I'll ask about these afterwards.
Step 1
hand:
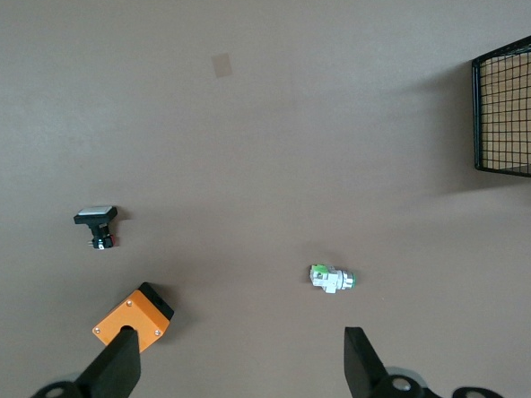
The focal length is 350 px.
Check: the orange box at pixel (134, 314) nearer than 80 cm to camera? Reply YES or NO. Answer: YES
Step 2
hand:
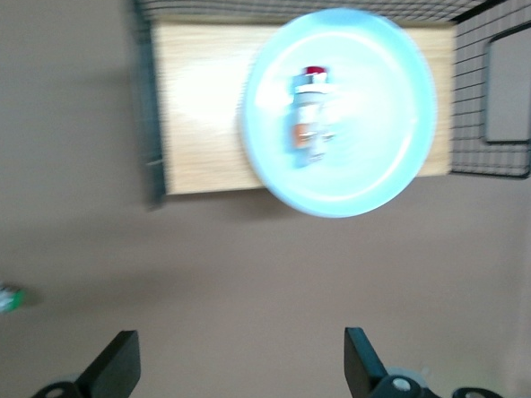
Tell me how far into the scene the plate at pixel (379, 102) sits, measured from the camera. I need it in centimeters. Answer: 33.4 cm
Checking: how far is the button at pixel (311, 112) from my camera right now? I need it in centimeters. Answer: 29.3 cm
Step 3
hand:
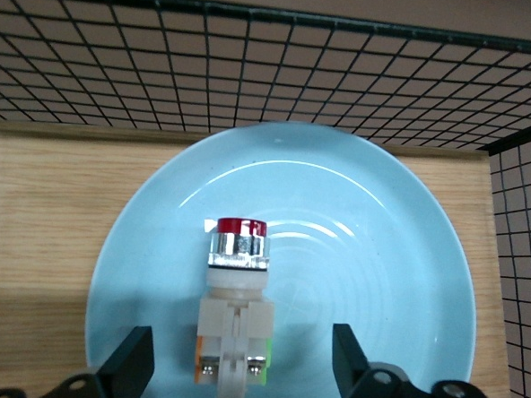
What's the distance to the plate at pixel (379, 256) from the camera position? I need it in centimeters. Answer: 19.4 cm
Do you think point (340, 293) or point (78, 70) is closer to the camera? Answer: point (340, 293)
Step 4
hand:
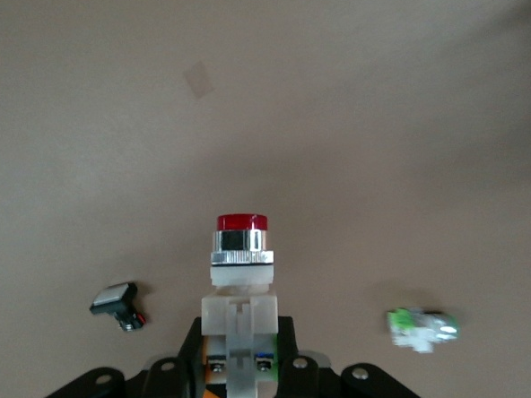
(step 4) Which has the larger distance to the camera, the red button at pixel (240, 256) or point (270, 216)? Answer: point (270, 216)
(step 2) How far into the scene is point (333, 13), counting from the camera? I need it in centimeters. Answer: 30.6 cm
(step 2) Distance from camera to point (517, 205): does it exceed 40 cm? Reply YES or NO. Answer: YES
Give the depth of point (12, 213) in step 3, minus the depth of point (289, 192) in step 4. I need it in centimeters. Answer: -19.6 cm
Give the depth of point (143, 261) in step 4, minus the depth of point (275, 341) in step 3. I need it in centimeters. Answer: 23.9 cm
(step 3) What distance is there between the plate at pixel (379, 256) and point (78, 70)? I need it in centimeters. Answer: 32.1 cm
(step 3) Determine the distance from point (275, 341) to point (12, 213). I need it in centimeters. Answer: 14.3 cm
